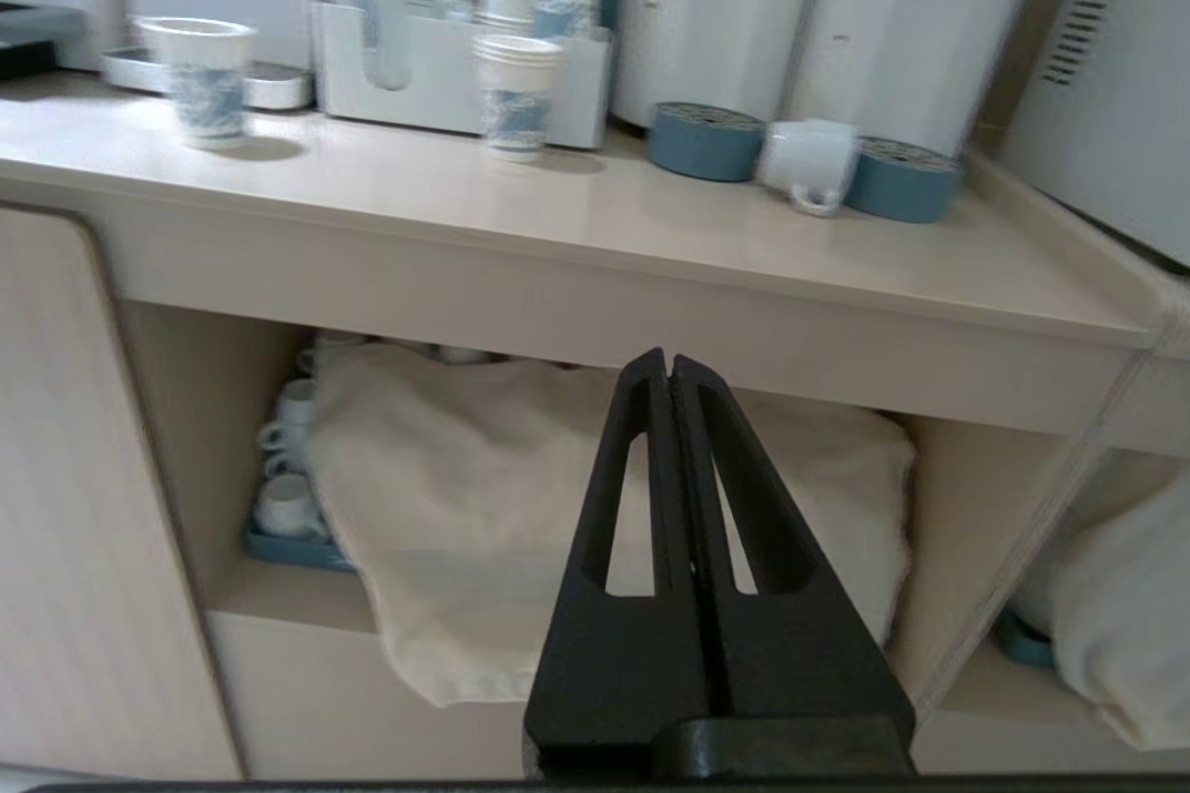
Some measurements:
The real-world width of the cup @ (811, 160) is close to 3 inches.
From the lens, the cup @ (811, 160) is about 26 inches away.
